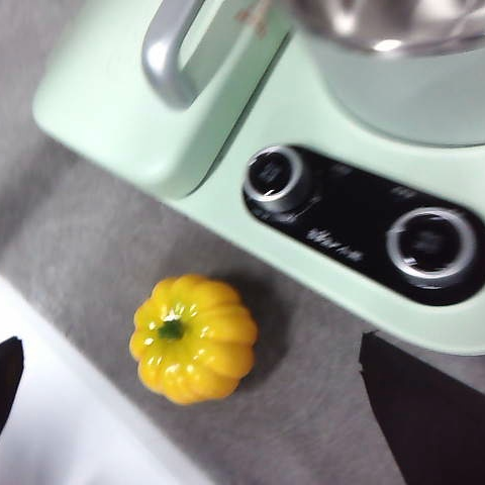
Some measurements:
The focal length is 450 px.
Q: Any idea how wide the pumpkin seen at (x=193, y=338) is, in centimetres? A rough figure will do.
A: 8 centimetres
Q: Okay, the white floor strip seen at (x=63, y=405) versus the pumpkin seen at (x=193, y=338): which one's closer to the camera?
A: the pumpkin
